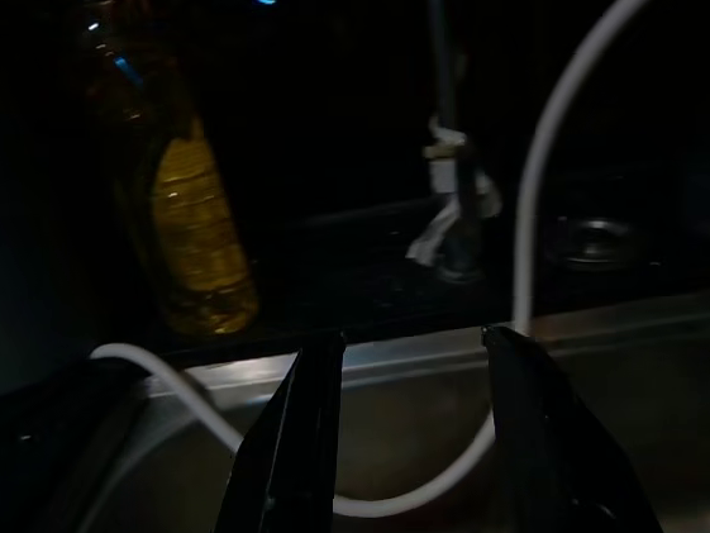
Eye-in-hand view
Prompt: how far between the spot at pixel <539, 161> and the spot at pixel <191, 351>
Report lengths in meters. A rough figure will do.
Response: 0.28 meters

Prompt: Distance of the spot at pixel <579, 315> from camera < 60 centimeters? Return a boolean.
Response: true

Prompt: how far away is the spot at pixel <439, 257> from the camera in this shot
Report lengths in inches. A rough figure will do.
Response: 16 inches

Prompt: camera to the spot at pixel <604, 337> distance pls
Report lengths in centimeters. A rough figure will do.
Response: 34 centimeters

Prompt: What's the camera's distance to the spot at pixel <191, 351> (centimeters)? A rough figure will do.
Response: 39 centimeters

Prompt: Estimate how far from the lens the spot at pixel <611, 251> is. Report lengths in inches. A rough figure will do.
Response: 15 inches

